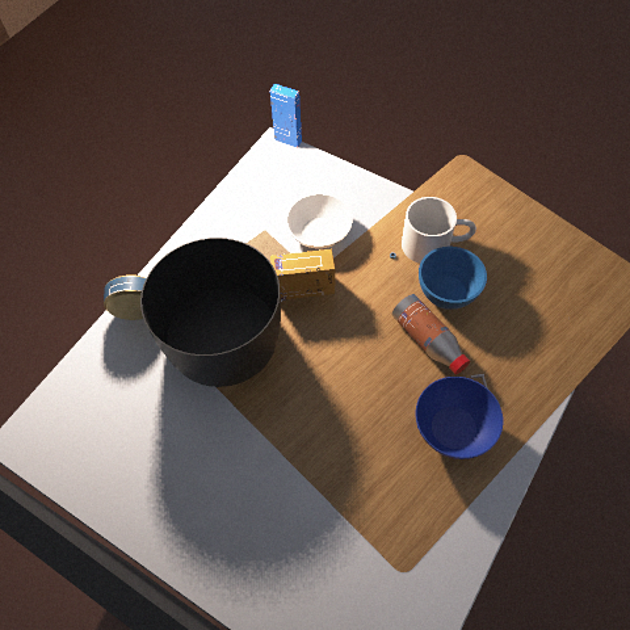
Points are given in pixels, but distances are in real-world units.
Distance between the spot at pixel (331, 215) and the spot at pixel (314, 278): 167 millimeters
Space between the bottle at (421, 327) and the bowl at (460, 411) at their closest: 23 millimeters
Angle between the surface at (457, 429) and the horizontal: 0°
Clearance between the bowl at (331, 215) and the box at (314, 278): 32 millimeters
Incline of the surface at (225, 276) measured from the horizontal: 82°
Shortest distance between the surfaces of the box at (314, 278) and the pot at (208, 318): 8 millimeters
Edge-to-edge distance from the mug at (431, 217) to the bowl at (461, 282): 8 millimeters
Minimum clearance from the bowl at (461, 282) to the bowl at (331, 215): 135 millimeters
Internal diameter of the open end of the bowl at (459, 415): 117 millimeters
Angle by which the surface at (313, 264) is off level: 2°
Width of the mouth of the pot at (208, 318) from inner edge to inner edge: 194 millimeters
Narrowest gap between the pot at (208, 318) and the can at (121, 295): 11 millimeters
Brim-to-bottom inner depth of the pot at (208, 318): 121 millimeters
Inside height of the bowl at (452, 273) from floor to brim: 51 millimeters
